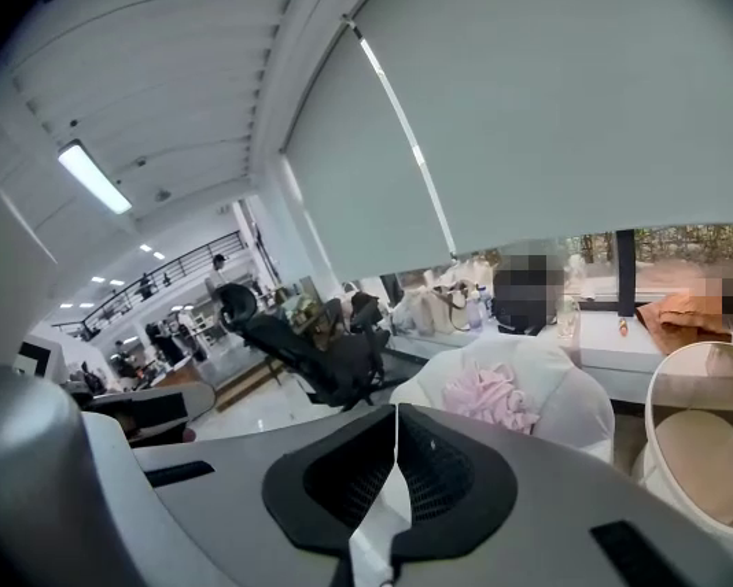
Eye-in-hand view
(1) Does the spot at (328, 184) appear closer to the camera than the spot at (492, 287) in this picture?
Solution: No
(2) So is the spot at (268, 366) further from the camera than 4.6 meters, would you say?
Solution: No
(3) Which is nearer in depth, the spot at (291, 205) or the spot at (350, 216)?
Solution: spot at (350, 216)
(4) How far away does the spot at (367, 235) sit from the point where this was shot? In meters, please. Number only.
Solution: 1.69
